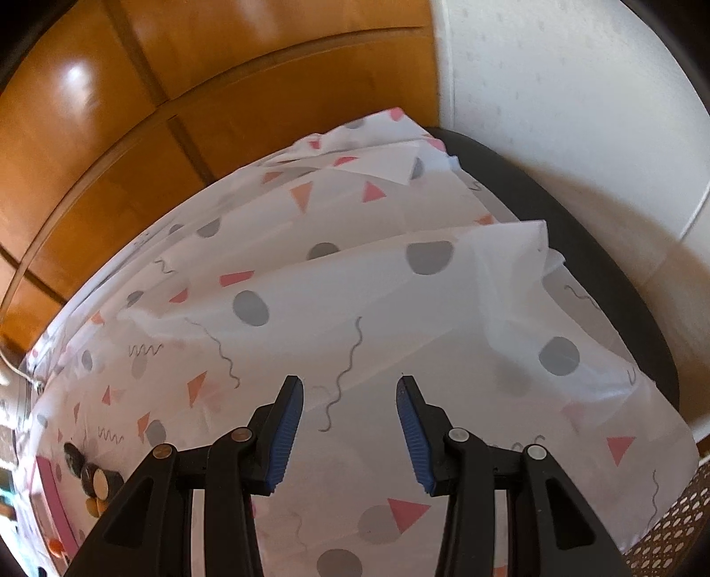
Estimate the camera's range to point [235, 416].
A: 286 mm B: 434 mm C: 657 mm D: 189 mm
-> D
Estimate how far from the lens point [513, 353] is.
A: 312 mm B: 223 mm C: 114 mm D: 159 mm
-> D
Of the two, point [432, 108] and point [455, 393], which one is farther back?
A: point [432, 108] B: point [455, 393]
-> A
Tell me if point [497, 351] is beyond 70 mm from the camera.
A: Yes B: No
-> A
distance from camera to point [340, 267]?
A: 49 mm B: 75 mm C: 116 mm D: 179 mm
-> D
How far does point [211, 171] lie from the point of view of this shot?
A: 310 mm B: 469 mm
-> A
